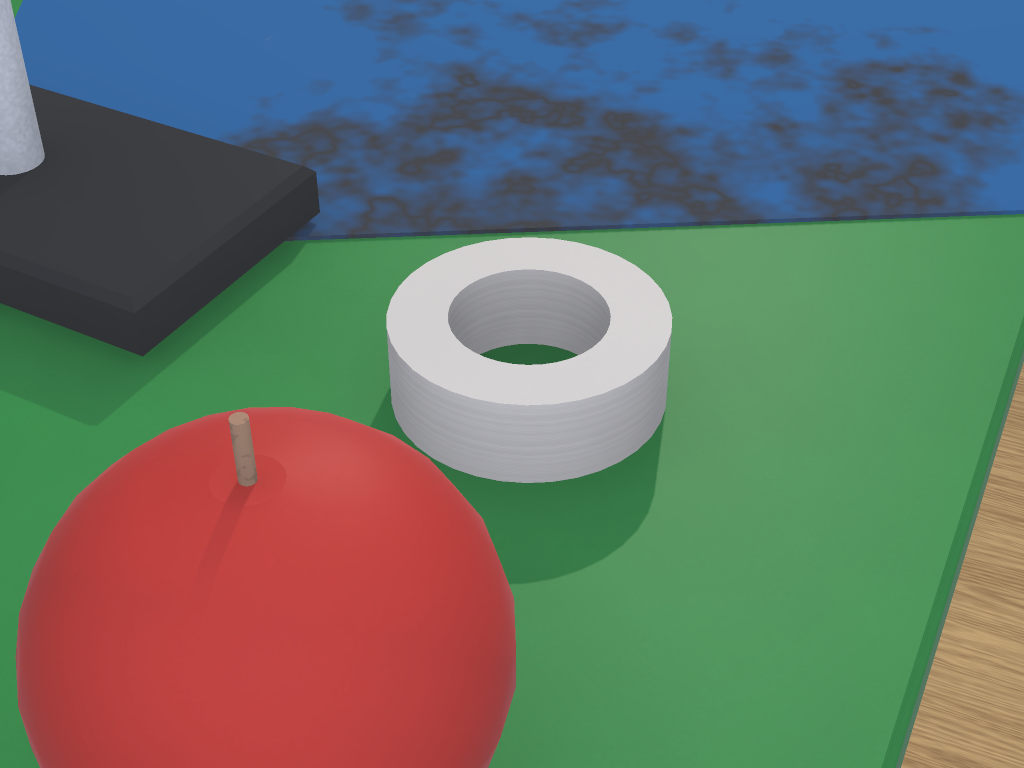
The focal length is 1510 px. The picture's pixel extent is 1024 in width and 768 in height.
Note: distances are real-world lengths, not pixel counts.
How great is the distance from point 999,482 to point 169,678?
4.823 ft

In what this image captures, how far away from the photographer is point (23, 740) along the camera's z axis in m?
0.239

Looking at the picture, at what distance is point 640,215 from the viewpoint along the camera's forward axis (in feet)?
1.177

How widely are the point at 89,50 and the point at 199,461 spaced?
266 mm

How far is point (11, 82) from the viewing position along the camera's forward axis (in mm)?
333

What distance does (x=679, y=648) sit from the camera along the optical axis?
0.833 ft

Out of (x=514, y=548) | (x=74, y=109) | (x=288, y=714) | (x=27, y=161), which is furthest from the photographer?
(x=74, y=109)

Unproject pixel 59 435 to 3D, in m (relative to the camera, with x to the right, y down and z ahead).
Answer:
(-0.089, 0.010, 0.298)

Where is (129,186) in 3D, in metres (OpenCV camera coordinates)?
(-0.086, -0.045, 0.341)

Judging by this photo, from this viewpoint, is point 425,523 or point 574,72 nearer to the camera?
point 425,523

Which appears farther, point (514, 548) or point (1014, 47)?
point (1014, 47)

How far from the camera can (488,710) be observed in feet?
0.649

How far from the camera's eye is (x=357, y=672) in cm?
18.2

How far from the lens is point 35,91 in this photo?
377 mm

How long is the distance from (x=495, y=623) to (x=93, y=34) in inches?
11.65

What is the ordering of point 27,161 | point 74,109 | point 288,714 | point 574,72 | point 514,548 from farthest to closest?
point 574,72 > point 74,109 > point 27,161 > point 514,548 > point 288,714

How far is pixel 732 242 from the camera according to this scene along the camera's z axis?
1.154 feet

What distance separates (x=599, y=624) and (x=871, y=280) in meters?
0.123

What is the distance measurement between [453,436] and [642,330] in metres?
0.042

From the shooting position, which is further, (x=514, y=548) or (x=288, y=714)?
(x=514, y=548)

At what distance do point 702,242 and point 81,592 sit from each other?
200 mm

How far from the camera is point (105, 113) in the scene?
368 millimetres

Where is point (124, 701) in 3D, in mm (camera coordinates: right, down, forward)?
(-46, 38, 181)
